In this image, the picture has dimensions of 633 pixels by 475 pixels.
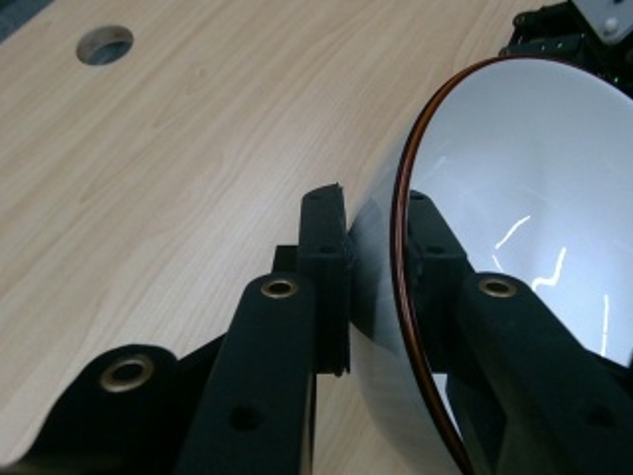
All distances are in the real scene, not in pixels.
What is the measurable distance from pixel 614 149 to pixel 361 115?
0.191m

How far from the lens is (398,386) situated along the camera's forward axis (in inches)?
3.39

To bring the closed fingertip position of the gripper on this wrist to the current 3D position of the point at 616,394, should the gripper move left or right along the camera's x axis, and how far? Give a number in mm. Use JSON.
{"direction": "right", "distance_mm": 28}

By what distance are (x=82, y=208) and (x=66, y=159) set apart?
0.049 m

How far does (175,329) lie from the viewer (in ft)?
0.867

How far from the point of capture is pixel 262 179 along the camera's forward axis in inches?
12.02

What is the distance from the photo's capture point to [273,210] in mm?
294

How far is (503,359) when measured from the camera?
60mm

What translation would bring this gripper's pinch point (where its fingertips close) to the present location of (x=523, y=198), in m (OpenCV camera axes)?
(0.075, -0.011, 0.065)

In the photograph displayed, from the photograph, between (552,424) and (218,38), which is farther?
(218,38)

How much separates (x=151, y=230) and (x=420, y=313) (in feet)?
0.813

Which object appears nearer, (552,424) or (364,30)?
(552,424)

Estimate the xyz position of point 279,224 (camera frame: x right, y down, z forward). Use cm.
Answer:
(-2.4, -0.9, 28.9)

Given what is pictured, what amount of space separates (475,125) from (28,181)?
0.315 m

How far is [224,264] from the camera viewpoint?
0.917 feet

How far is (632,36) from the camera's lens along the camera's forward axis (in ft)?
0.646

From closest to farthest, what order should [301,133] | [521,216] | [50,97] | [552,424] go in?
[552,424], [521,216], [301,133], [50,97]

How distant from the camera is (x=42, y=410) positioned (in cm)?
25.0

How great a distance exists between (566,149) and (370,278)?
0.392ft

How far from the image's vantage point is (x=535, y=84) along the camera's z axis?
0.477ft

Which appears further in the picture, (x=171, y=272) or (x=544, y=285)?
(x=171, y=272)

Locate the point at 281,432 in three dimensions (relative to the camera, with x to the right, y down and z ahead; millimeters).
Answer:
(-4, 23, 50)

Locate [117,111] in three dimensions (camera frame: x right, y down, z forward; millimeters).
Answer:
(-156, -99, 343)

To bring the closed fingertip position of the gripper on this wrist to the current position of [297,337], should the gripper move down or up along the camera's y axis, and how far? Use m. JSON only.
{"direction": "down", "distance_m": 0.020}

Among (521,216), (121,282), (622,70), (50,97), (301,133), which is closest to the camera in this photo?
(521,216)

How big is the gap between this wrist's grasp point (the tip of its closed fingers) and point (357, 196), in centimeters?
18.9
